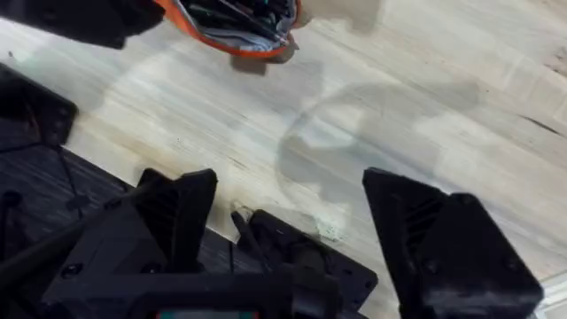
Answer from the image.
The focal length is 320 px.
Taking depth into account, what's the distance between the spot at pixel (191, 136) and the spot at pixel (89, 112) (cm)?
roughly 15.6 centimeters
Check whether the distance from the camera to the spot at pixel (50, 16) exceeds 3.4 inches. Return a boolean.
true
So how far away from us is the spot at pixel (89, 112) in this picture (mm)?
roughly 468 millimeters
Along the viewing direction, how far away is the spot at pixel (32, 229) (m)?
roughly 1.575 meters
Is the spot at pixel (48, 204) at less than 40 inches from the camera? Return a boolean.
false
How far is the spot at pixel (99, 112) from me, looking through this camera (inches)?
roughly 18.3 inches
